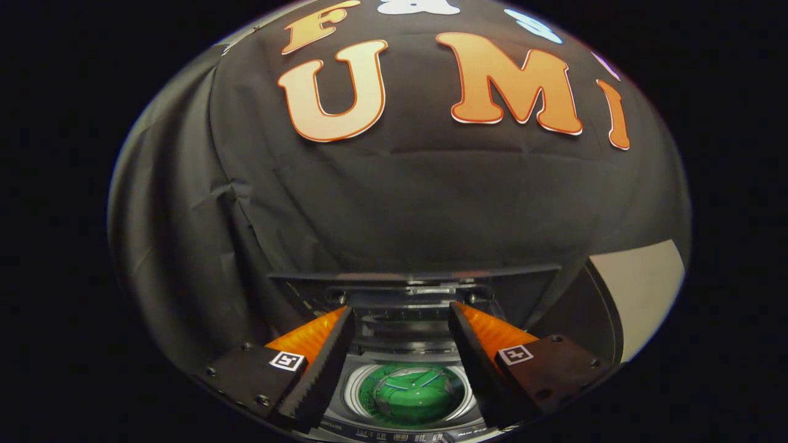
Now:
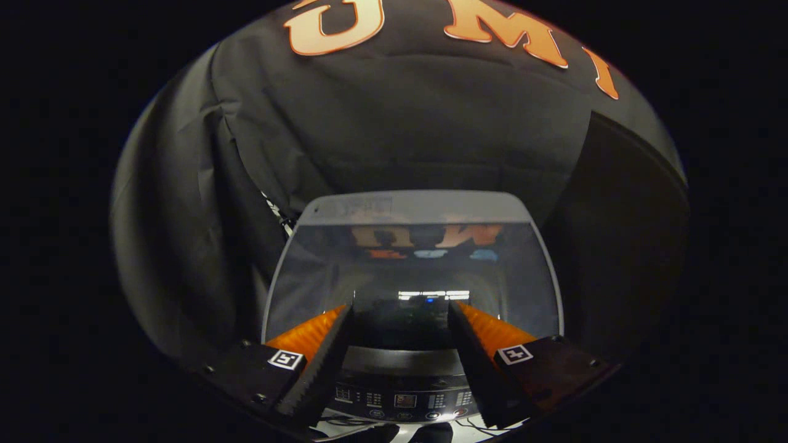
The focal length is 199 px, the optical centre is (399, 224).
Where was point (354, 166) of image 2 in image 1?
[367, 260]
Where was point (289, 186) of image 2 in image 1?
[307, 269]
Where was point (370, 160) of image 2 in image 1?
[381, 257]
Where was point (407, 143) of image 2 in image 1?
[415, 245]
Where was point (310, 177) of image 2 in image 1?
[326, 263]
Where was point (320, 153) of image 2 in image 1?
[335, 246]
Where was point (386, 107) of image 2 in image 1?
[395, 213]
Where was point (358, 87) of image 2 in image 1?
[367, 189]
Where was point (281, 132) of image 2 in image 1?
[295, 221]
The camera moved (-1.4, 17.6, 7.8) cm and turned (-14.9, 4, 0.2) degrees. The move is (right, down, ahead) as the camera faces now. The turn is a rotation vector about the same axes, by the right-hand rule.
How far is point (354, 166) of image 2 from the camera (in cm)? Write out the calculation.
Same point in image 1: (367, 260)
Lens distortion: too large to triangulate
Depth ≈ 58.5 cm
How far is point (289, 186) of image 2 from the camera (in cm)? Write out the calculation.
Same point in image 1: (307, 269)
Lens distortion: too large to triangulate
Depth ≈ 61.9 cm
